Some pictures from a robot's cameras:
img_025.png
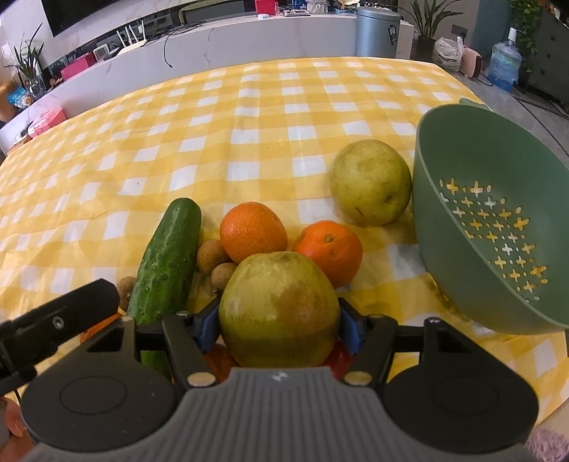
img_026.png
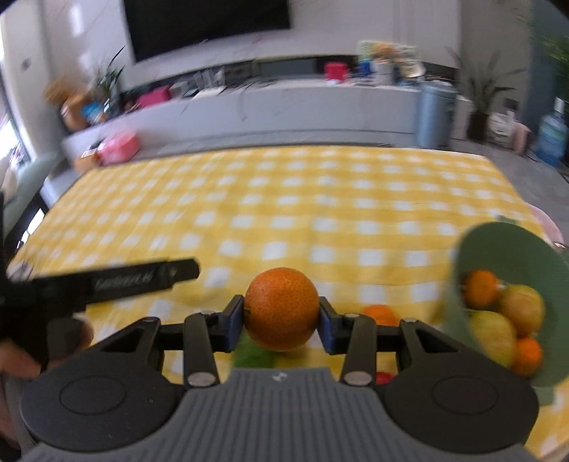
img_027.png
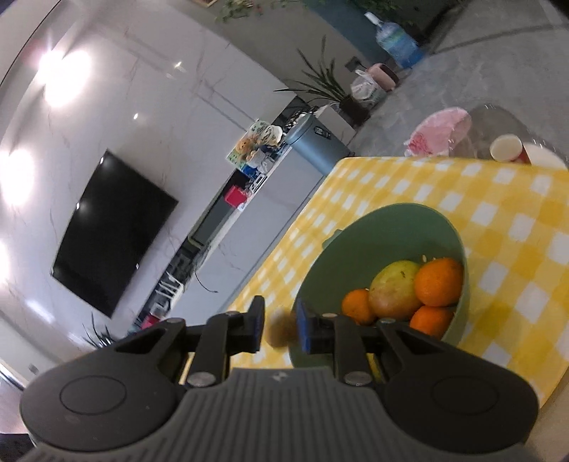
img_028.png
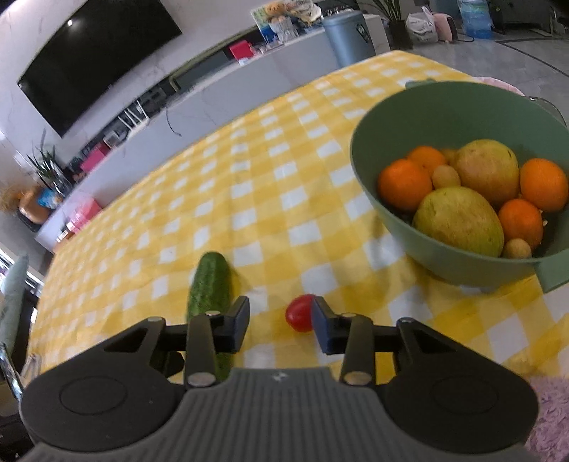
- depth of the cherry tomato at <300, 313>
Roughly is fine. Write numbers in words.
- nineteen centimetres
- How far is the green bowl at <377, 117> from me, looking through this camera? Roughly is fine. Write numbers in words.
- twenty centimetres
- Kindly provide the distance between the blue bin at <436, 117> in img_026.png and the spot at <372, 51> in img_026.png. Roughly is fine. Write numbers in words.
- sixty-four centimetres
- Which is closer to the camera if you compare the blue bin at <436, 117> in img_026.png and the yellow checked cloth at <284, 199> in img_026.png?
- the yellow checked cloth
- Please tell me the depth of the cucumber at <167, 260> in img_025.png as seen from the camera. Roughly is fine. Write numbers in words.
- sixteen centimetres
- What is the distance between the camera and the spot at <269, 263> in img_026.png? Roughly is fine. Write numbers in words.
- thirty-three centimetres
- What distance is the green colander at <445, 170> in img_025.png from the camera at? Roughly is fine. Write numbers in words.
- twenty-one centimetres
